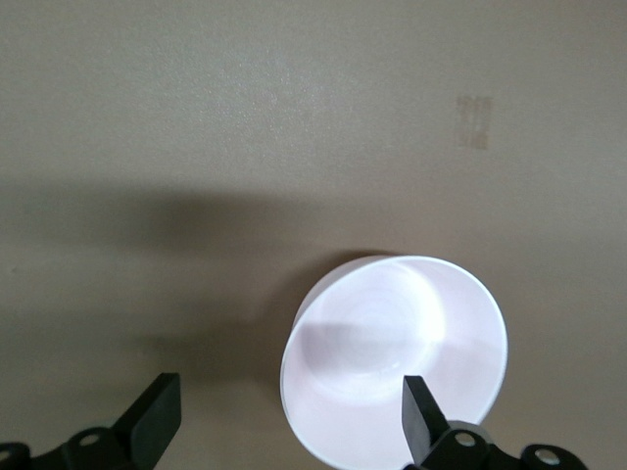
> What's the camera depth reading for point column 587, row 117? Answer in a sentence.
Relative to the camera, point column 587, row 117 sits at a depth of 8.9 inches.
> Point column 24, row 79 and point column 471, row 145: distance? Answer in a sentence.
Between point column 24, row 79 and point column 471, row 145, the distance is 8.8 inches.
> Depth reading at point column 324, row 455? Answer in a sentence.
From where the picture was taken, point column 324, row 455 is about 7.8 inches away.
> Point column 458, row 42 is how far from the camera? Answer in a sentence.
The camera's distance to point column 458, row 42 comes out to 7.9 inches.
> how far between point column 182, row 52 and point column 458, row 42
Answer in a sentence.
The estimated distance from point column 458, row 42 to point column 182, row 52 is 5.6 inches.
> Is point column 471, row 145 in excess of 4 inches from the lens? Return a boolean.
True
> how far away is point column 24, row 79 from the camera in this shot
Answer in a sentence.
The depth of point column 24, row 79 is 6.6 inches.
